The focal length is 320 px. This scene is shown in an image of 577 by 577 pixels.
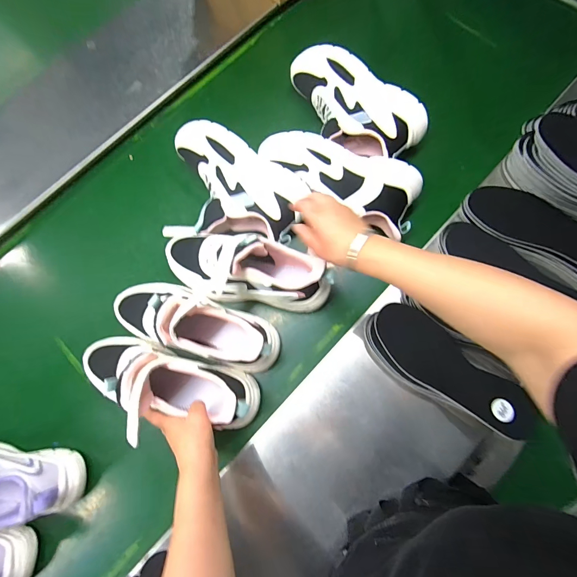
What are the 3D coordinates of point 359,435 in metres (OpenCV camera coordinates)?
(0.104, 0.215, 0.472)

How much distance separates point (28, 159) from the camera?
62.6 centimetres

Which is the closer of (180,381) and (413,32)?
(180,381)

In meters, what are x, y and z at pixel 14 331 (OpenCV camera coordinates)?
(-0.459, 0.071, 0.539)

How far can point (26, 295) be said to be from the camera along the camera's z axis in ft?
1.793

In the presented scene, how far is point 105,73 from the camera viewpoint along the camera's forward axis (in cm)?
65.4

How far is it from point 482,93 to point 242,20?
1.946 feet

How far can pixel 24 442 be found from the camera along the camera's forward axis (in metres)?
0.519

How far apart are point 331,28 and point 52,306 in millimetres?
857

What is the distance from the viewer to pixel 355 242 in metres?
0.366

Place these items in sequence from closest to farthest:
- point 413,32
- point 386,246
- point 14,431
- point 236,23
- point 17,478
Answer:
1. point 386,246
2. point 17,478
3. point 14,431
4. point 413,32
5. point 236,23

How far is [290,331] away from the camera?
0.544m

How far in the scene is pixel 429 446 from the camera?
461 millimetres

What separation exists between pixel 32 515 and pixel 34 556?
0.119 metres

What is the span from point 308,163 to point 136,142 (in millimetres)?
374

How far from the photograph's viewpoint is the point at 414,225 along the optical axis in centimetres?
59.7

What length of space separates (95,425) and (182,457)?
0.823 feet

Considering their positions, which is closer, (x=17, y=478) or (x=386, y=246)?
(x=386, y=246)

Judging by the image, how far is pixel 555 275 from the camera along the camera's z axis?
0.523 m

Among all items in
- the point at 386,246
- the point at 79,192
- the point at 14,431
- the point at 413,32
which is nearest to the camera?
the point at 386,246

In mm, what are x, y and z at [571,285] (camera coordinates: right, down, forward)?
(454, -5, 517)

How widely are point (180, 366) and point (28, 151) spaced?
1.814 feet

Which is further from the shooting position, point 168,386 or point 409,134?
point 409,134
